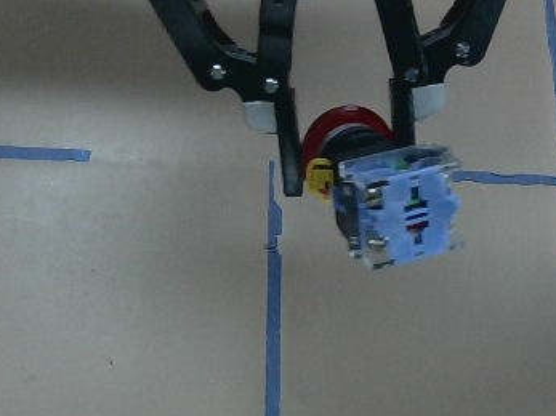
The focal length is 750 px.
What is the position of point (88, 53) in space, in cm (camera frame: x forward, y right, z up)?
(59.6, -14.6, 12.0)

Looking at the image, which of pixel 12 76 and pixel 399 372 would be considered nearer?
pixel 399 372

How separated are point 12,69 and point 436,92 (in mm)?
395

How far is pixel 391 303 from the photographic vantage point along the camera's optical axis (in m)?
0.539

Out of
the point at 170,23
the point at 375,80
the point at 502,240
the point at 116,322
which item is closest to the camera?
the point at 170,23

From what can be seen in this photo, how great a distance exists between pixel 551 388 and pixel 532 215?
134 millimetres

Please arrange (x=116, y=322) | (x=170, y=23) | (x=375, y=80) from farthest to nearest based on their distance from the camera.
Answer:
(x=375, y=80) > (x=116, y=322) > (x=170, y=23)

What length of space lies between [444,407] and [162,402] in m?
0.195

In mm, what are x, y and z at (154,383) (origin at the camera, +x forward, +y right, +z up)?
(507, -83, -119)

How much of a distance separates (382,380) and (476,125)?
22.3 centimetres

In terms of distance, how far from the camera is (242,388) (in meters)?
0.509

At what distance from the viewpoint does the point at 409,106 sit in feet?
0.991

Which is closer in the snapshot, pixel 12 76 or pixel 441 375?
pixel 441 375

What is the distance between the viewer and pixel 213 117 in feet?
1.916

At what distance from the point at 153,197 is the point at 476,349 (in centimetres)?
26.2

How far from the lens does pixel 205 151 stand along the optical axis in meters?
0.573

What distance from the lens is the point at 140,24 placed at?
0.609 m

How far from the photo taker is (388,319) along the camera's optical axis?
53.4 centimetres

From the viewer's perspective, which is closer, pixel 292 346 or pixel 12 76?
pixel 292 346

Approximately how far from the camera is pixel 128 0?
61.7cm

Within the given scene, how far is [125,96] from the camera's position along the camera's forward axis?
585mm

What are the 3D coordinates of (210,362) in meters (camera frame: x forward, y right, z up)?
(0.514, -0.046, -0.107)

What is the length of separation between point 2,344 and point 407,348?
279 mm
